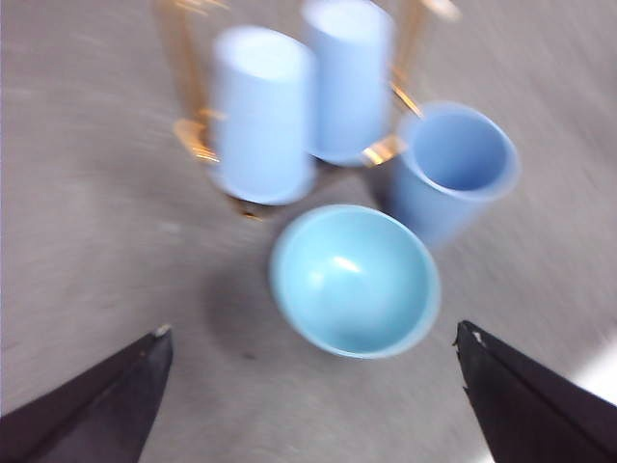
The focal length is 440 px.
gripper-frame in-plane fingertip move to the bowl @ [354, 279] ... 32 millimeters right, 97 millimeters down
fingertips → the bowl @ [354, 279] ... 251 millimeters
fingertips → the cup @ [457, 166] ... 285 millimeters
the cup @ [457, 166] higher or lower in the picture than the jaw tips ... higher
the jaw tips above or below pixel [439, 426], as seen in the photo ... above
